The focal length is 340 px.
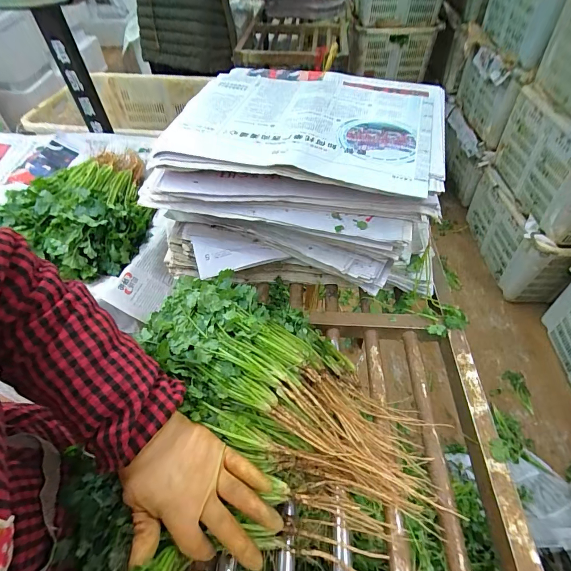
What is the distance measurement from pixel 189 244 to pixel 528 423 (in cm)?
138.1

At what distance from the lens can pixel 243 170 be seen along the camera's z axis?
1.509 feet

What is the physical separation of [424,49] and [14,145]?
2.243 metres

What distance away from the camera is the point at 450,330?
51.3 cm

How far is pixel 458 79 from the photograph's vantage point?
225.9 cm

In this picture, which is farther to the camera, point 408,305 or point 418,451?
point 408,305

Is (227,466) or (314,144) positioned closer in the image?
(227,466)

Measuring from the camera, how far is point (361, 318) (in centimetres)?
52.5

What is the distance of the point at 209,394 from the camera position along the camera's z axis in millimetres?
375

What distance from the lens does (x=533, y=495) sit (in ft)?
3.225

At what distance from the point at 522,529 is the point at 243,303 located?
1.273 ft

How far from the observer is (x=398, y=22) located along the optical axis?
1.923 metres

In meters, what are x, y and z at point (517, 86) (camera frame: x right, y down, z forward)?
(1.077, -0.926, 1.569)

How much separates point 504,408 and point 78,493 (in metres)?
1.413

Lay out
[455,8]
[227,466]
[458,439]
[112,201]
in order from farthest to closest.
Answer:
[455,8] > [458,439] > [112,201] > [227,466]

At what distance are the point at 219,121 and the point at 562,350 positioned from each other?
61.85 inches

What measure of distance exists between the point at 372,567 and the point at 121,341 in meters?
0.677

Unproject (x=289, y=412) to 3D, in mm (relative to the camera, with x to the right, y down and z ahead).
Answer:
(5, 135, 359)

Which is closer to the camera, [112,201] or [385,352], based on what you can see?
[112,201]

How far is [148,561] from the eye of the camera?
0.914 feet

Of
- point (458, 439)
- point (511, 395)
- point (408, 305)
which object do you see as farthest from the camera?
point (511, 395)

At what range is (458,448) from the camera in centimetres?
115.7

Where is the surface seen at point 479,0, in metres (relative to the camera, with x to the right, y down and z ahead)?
(1.166, -1.709, 2.028)
